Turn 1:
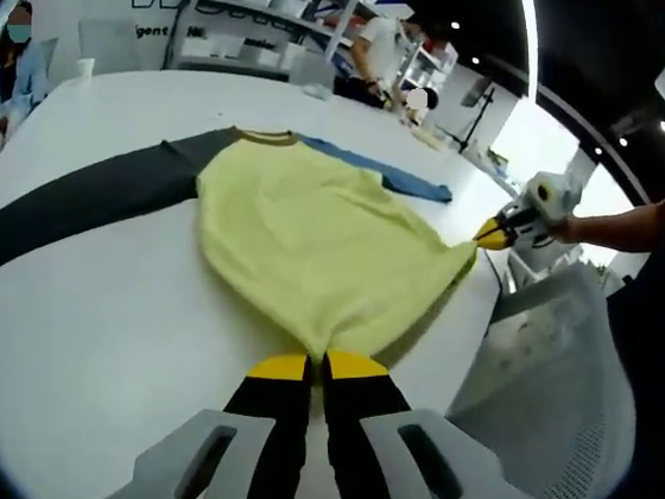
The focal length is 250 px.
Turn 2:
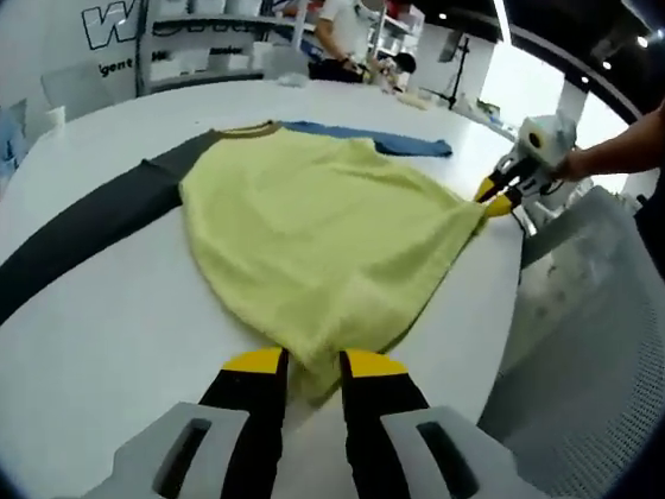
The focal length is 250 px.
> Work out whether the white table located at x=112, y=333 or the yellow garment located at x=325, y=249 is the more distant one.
The yellow garment.
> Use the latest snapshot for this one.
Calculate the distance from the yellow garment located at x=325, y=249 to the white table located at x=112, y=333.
18.1 cm.
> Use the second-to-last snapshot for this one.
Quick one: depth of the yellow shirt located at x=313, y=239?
25.9 cm.
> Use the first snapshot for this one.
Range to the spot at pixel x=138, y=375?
10.6 cm.
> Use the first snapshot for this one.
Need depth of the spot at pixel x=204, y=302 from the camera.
16.6 cm.
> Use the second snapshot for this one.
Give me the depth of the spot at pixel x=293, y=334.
13.3 cm.
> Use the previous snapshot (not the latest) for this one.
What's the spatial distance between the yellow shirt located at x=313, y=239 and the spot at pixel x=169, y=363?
18.0 cm.
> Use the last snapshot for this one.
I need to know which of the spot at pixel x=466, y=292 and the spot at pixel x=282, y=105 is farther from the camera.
The spot at pixel x=282, y=105.
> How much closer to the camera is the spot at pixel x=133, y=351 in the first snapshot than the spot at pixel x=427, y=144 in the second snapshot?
43.2 cm.
